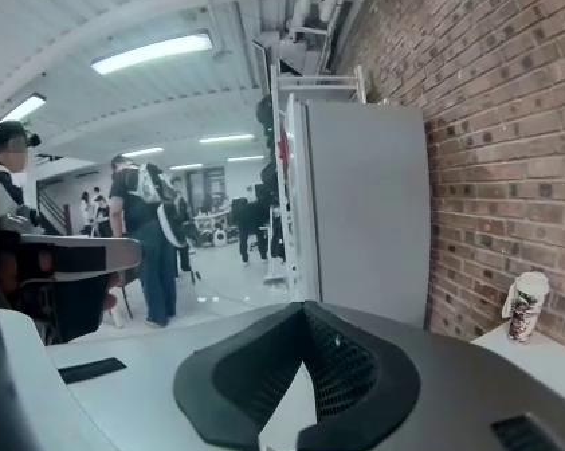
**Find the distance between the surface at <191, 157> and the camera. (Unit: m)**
around 3.76 m

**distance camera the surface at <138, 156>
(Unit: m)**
around 3.83 m

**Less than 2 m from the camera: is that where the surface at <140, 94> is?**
no

